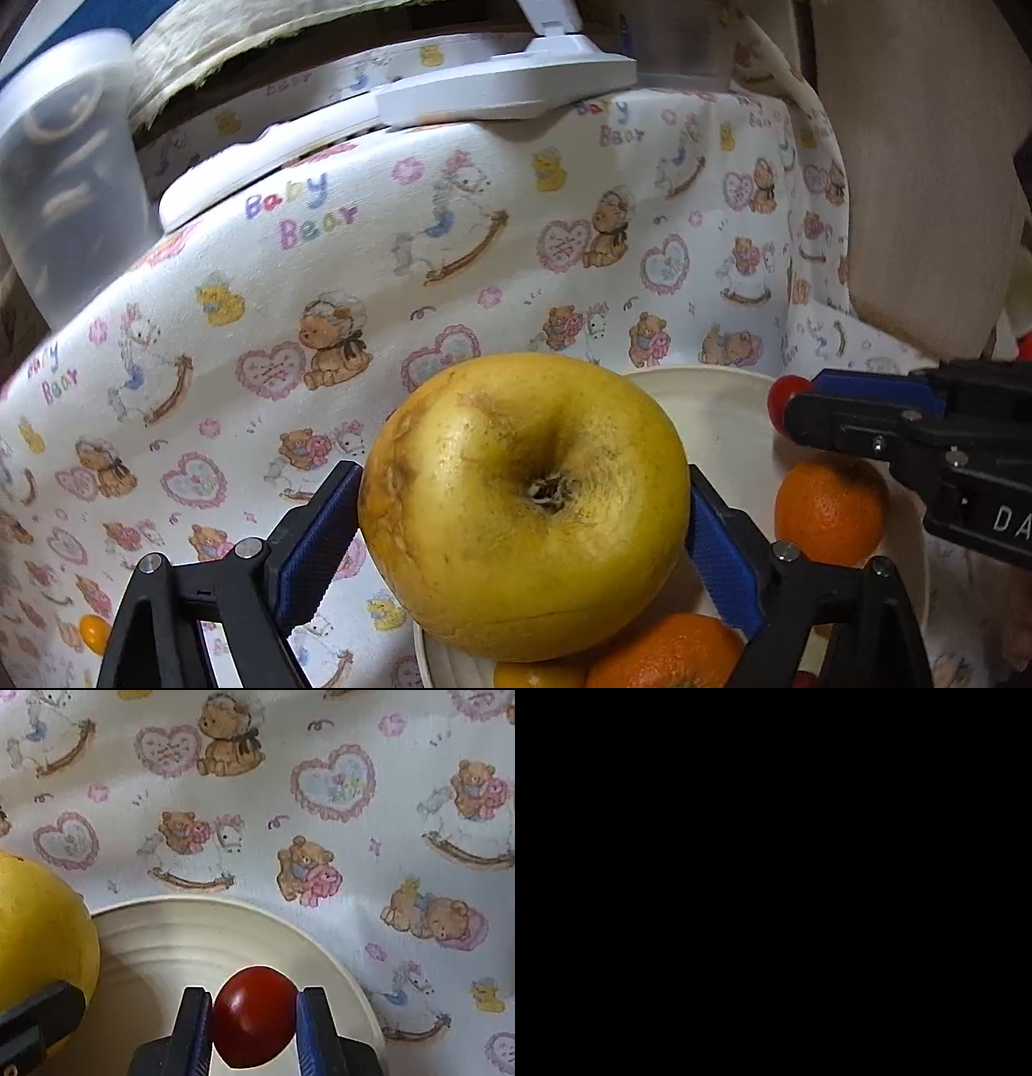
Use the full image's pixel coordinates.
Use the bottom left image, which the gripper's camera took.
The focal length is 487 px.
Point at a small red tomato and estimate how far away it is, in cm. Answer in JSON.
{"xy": [253, 1031], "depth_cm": 12.0}
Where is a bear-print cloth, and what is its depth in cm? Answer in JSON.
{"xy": [491, 737], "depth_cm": 17.0}
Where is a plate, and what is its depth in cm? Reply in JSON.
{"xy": [173, 943], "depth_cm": 21.2}
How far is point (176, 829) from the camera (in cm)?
22.2
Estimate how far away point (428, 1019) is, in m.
0.188
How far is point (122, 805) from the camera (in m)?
0.215
